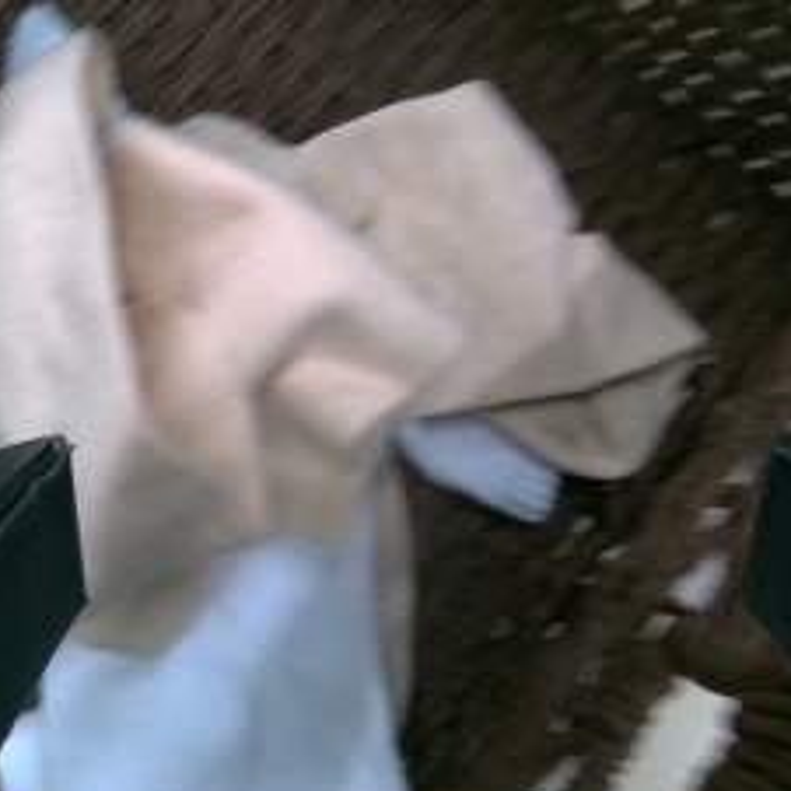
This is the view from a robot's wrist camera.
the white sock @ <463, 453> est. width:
1.8cm.
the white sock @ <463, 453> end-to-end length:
4.5cm.
